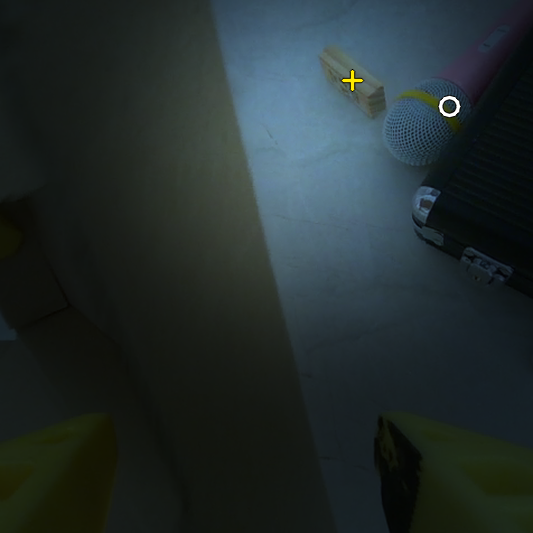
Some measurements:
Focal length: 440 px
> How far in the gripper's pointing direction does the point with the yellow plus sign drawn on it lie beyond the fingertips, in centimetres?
28.4 centimetres.
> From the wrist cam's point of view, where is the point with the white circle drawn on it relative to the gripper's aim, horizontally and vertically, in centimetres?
Right: 13.0 centimetres / up: 4.4 centimetres.
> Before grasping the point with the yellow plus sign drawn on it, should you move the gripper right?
Yes.
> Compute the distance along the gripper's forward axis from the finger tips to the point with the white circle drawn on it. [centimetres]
22.1 centimetres.
